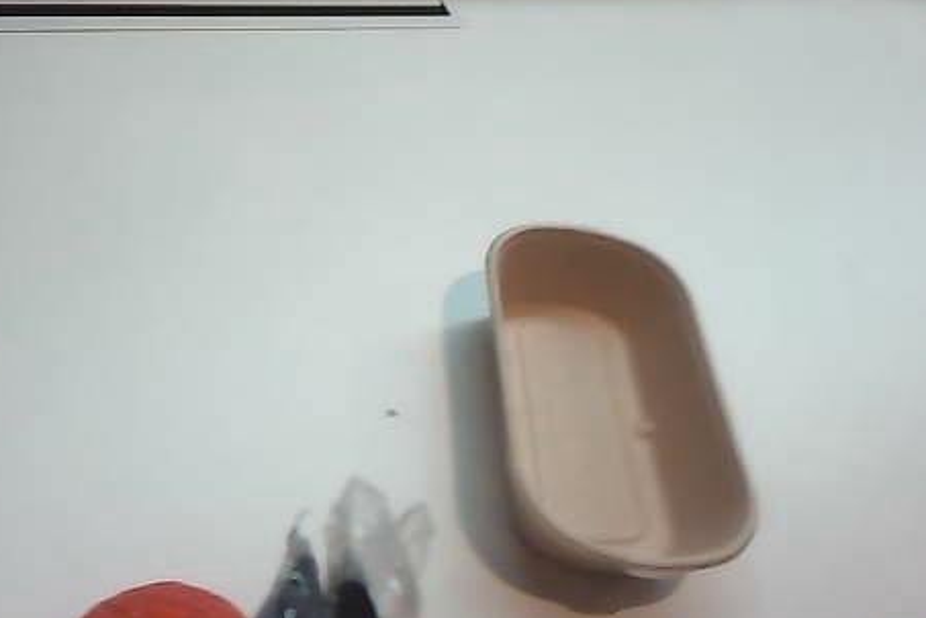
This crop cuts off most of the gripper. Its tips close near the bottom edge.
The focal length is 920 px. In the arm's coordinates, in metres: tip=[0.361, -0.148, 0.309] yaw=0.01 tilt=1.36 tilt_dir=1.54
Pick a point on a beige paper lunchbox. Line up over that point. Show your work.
Beige paper lunchbox: pixel (628, 483)
Where the gripper would land: below the picture
Offset right in the picture ≈ 0.168 m
Offset up in the picture ≈ 0.209 m
Picture right, in the arm's axes = (cos(yaw), sin(yaw)) = (cos(0.01), sin(0.01)) = (1.000, 0.010)
Picture up, in the arm's axes = (-sin(yaw), cos(yaw)) = (-0.010, 1.000)
Move = offset right * picture right + offset up * picture up = 0.168 * (1.000, 0.010) + 0.209 * (-0.010, 1.000) = (0.166, 0.211) m
Target = tip + move = (0.361, -0.148) + (0.166, 0.211) = (0.527, 0.063) m
Length of the move = sqrt(0.166^2 + 0.211^2) = 0.268 m
Lined up to begin with (within 0.02 m)? 0.268 >= 0.02, so no
